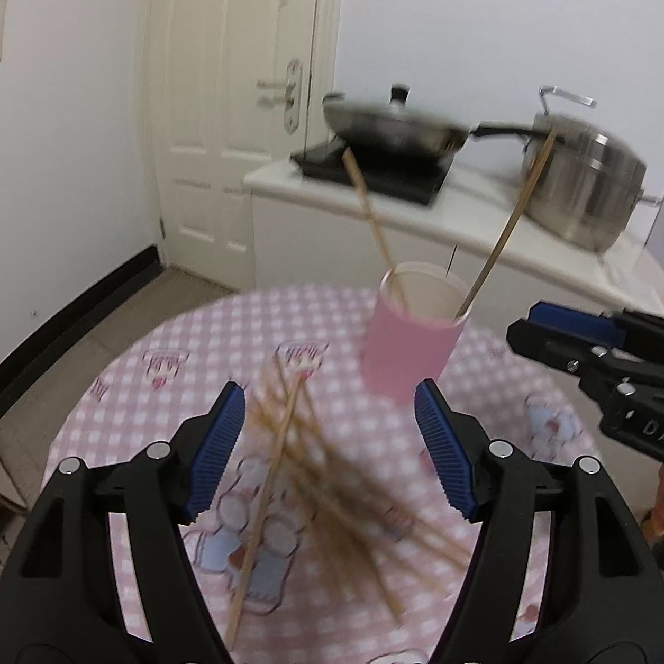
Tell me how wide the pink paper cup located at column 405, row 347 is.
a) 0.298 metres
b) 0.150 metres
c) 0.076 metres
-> c)
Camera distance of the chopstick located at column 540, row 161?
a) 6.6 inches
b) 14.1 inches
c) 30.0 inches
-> a)
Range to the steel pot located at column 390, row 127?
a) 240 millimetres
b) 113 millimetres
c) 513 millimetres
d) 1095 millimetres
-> c)
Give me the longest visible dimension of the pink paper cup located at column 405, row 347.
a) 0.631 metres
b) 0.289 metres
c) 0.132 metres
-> c)
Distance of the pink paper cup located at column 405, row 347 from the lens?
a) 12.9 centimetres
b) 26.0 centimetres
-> b)
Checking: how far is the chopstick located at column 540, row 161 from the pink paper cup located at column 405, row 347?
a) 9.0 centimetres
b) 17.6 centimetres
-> b)
